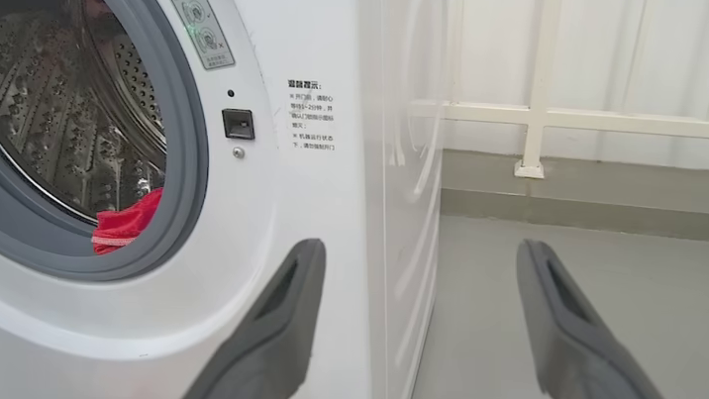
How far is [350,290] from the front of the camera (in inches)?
15.04

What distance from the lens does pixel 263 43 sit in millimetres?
314

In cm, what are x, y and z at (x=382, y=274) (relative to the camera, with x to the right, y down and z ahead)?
(2.4, 6.6, 42.0)

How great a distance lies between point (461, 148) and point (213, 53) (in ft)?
3.71

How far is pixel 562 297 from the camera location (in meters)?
0.09

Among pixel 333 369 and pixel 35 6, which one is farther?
pixel 35 6

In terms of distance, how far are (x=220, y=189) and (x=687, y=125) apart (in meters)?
1.16

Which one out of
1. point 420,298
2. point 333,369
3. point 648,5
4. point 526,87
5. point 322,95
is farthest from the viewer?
point 526,87

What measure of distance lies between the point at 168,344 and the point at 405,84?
1.090 ft

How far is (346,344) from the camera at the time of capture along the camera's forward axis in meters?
0.41

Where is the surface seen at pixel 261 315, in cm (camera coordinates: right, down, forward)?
(-1.6, 2.0, 8.7)

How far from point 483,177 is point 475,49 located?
0.34 m

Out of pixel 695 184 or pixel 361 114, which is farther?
pixel 695 184

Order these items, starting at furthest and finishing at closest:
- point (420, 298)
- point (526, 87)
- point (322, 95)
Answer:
1. point (526, 87)
2. point (420, 298)
3. point (322, 95)

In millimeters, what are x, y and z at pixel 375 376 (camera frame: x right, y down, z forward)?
(19, 160, 432)

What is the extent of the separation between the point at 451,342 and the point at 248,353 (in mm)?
786

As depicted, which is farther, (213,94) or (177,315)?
(177,315)

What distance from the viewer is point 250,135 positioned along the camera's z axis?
0.37 meters

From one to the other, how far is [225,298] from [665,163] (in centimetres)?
129.4

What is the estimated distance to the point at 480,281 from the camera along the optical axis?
967 millimetres

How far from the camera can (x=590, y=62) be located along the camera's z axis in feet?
3.90

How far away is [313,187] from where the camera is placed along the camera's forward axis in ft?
1.15

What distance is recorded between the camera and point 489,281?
0.96 m
